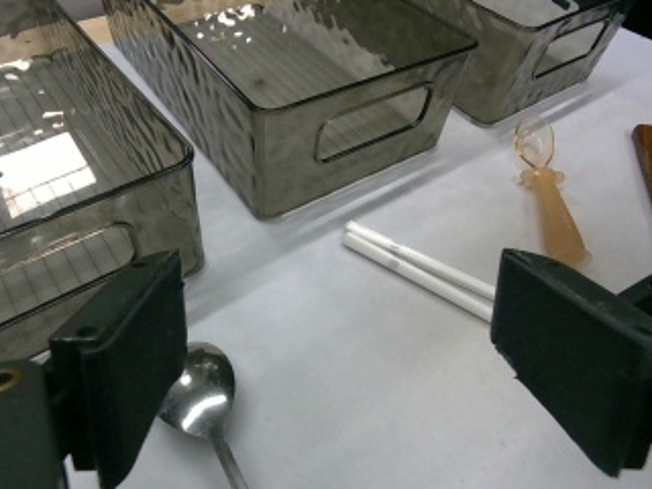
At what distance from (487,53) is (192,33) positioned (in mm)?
252

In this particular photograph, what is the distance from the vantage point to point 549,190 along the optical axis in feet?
0.940

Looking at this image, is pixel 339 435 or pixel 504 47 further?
pixel 504 47

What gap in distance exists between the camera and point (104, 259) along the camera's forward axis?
227 millimetres

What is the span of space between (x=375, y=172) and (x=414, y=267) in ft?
0.253

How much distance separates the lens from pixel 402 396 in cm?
20.2

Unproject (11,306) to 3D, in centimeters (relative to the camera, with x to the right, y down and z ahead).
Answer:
(-15.0, 3.0, 20.3)

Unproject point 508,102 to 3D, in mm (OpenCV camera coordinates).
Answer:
(135, -105, 333)

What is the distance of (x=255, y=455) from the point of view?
0.178 m

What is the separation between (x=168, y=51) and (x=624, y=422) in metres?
0.281

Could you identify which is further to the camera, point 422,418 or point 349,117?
point 349,117

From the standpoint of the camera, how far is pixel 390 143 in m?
0.278

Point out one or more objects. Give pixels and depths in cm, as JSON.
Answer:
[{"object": "metal spoon", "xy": [200, 392], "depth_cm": 17.9}, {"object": "amber spoon", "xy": [551, 208], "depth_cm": 27.4}]

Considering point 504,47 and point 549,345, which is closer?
point 549,345

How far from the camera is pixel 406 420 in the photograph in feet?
0.639

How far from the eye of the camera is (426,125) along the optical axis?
289 millimetres

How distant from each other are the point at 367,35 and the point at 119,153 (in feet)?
0.658

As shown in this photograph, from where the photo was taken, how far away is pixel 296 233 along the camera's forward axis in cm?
25.7
